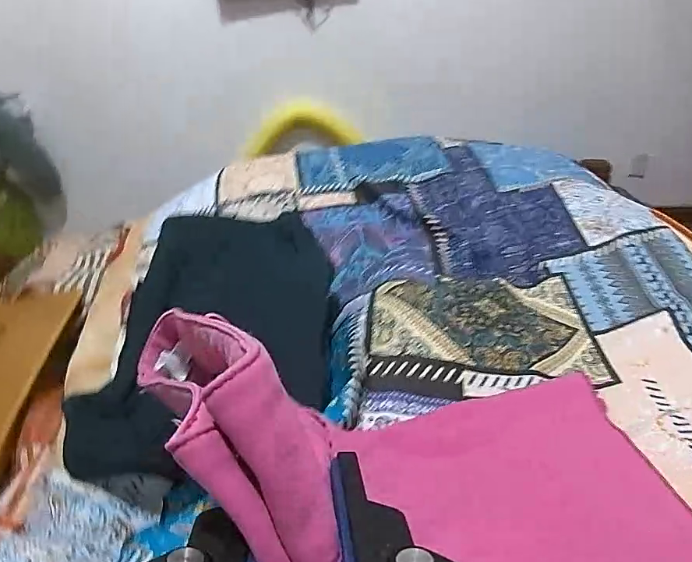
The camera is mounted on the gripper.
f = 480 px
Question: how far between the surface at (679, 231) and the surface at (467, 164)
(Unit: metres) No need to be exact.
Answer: 0.35 m

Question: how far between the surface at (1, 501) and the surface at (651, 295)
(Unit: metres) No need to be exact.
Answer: 0.79 m

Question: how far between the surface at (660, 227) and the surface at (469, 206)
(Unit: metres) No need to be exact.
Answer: 0.28 m

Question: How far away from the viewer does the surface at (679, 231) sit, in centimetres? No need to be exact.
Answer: 52 cm

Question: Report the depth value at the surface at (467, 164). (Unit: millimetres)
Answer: 746 mm

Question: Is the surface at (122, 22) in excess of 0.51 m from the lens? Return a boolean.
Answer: true

